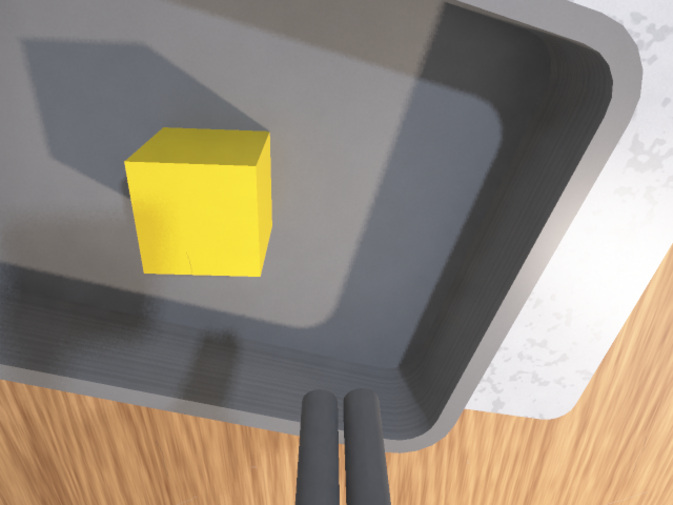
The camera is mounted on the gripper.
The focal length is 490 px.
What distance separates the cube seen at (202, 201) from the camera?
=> The distance from the camera to the cube seen at (202, 201) is 15.5 cm.
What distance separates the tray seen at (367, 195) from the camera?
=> The distance from the camera to the tray seen at (367, 195) is 19.8 cm.
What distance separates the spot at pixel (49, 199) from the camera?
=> The distance from the camera to the spot at pixel (49, 199) is 19.7 cm.
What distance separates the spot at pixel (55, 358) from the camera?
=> The distance from the camera to the spot at pixel (55, 358) is 19.2 cm.
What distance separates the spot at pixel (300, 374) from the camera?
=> The distance from the camera to the spot at pixel (300, 374) is 22.3 cm.
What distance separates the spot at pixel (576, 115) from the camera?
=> The distance from the camera to the spot at pixel (576, 115) is 15.4 cm.
